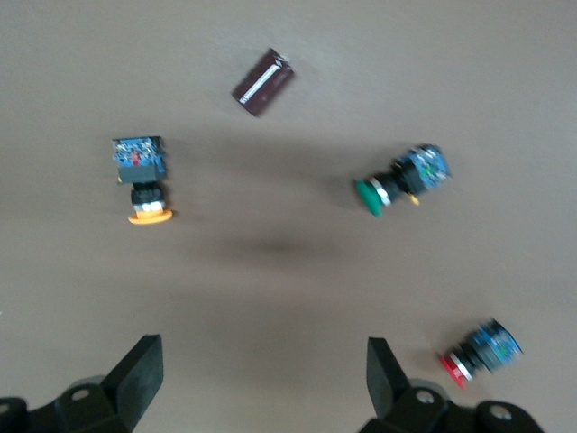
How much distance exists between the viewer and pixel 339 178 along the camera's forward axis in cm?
33.9

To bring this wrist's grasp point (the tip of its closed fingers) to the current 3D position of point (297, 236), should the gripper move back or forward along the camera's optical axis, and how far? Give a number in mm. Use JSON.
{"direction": "forward", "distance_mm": 194}

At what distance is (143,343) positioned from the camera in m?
0.139

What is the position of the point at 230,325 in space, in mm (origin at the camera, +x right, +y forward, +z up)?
(-67, 389, -120)

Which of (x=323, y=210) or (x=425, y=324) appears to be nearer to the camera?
(x=323, y=210)

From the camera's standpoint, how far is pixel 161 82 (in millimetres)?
313

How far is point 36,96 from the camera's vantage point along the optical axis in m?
0.316

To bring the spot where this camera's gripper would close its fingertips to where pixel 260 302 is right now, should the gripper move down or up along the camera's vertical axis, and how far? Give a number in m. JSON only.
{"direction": "down", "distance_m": 0.033}

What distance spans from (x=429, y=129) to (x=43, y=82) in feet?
1.167

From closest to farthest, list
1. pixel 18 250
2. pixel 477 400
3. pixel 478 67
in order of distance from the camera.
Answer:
pixel 478 67 < pixel 18 250 < pixel 477 400

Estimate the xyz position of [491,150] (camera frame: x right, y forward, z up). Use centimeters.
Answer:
(19.2, 33.2, 6.5)

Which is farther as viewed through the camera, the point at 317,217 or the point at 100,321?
the point at 100,321

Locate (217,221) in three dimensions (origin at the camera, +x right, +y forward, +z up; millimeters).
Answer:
(-74, 353, -4)

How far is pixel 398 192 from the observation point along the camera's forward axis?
12.57 inches

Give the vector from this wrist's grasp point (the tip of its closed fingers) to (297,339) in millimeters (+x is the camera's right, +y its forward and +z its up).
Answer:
(18, 231, -78)

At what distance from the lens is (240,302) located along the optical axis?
38.0 cm

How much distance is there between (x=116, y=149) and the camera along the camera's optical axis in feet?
0.998

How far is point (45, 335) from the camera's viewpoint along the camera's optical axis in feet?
1.288

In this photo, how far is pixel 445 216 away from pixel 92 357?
42.4cm

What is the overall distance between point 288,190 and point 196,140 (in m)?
0.100

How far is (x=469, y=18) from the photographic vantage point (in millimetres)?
298

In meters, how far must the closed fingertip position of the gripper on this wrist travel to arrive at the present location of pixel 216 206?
0.207

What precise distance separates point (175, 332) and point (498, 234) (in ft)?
1.192

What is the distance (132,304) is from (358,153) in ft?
0.949

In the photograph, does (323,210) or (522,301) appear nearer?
(323,210)

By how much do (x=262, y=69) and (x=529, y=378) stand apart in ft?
1.504

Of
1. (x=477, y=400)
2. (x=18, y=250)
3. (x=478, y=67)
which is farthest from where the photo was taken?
(x=477, y=400)
